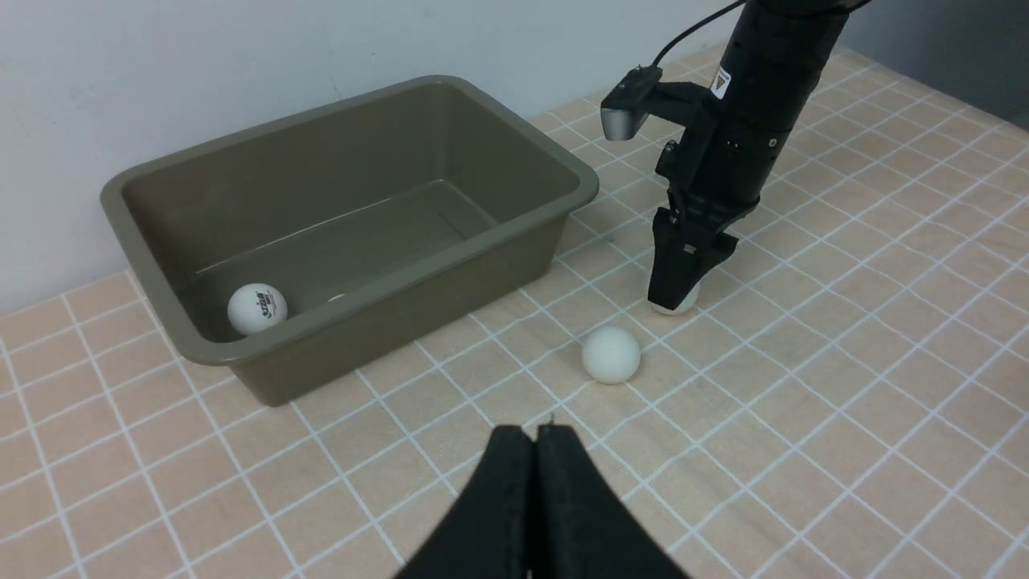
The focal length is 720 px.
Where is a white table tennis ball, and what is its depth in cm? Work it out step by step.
Pixel: (608, 346)
Edges: (582, 354), (640, 354)
Apparent size = 640 - 582 = 58 px
Real size ≈ 4.0 cm
Distance from the camera = focal length × real size / apparent size = 720 × 4.0 / 58 = 49.7 cm
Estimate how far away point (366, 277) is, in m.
0.588
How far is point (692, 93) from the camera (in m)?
0.471
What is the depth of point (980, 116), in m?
0.820
